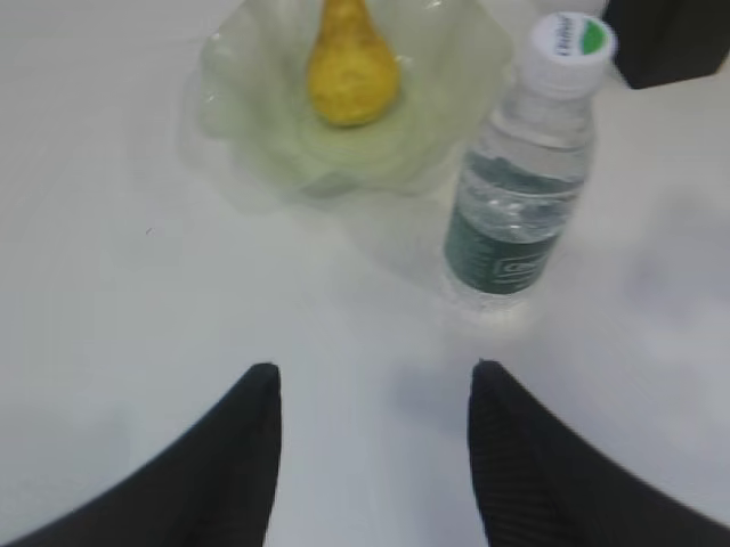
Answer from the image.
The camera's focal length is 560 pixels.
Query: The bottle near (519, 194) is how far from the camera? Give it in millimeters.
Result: 249 mm
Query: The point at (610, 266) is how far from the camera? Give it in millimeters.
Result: 355 mm
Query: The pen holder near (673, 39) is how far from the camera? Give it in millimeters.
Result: 400 mm
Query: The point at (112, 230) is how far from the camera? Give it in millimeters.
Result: 384 mm
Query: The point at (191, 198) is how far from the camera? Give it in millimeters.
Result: 396 mm
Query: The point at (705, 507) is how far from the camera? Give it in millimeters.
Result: 279 mm
